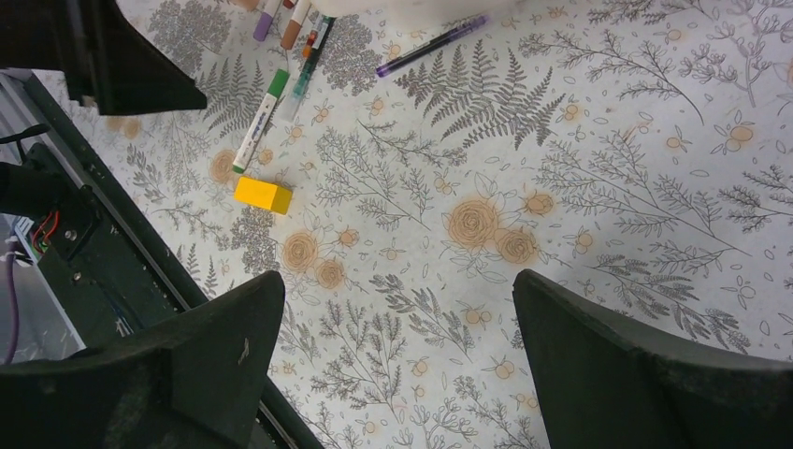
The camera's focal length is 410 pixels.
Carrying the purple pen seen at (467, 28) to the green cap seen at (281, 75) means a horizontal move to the left in the frame.
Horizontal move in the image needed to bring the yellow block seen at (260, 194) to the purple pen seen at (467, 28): right.
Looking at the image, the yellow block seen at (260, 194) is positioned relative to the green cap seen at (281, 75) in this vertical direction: down.
